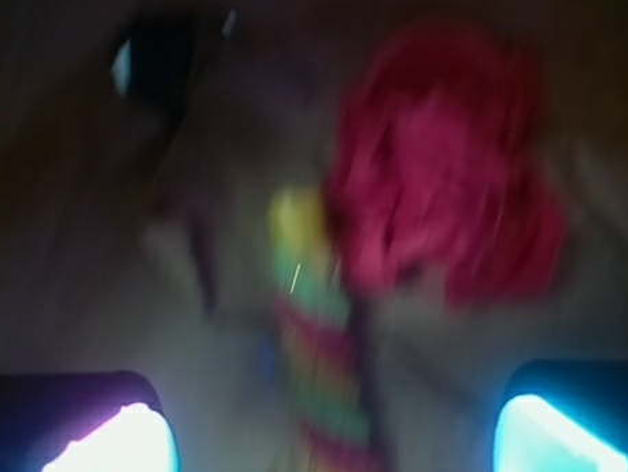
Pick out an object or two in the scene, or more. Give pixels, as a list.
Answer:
- red paper (442, 170)
- twisted rope (325, 388)

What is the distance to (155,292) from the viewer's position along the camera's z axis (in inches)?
5.36

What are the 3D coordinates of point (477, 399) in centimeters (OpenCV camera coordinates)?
(4.5, 4.5, 12.1)

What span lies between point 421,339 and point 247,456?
0.194ft

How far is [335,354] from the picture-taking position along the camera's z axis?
113 mm

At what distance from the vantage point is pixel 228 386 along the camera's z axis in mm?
131

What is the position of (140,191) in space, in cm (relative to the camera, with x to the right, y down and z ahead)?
(-5.3, -1.4, 13.8)

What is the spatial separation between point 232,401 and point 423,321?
5.9 cm

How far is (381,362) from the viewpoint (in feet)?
0.416

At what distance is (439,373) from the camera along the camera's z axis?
0.406ft

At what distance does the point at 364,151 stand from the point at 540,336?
71mm

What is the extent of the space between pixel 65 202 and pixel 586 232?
150 millimetres

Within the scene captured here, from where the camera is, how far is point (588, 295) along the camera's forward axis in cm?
12.2

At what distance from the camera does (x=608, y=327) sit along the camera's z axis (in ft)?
0.391

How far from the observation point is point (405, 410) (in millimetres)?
123
